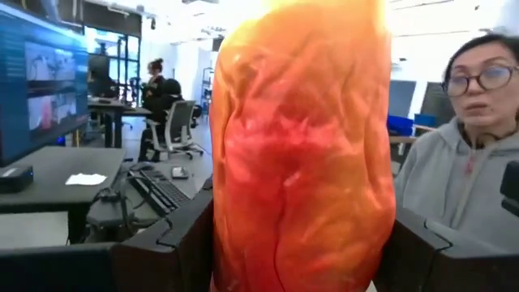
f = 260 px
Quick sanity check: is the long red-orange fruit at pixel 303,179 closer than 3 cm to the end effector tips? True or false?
False.
